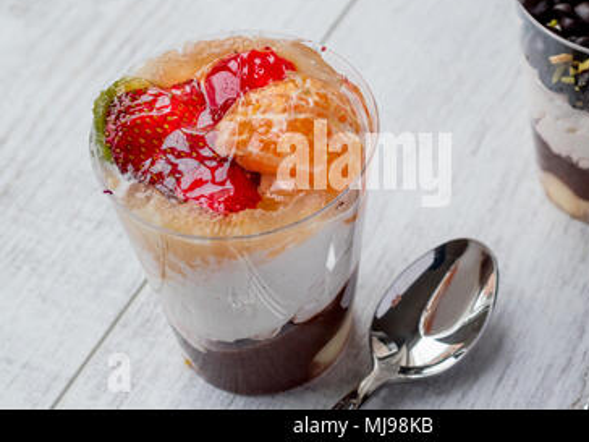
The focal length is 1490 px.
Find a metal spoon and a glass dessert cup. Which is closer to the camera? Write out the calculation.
Metal spoon: at (429, 316), depth ~ 44.6 cm
Glass dessert cup: at (253, 269), depth ~ 37.8 cm
Compare the depths: 37.8 < 44.6
Closer to the camera: glass dessert cup
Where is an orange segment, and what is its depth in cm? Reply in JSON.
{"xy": [293, 133], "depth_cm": 36.8}
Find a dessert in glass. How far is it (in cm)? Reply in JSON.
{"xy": [243, 198], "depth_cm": 37.0}
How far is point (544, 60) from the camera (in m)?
0.442
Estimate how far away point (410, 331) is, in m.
0.445
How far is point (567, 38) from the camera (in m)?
0.438
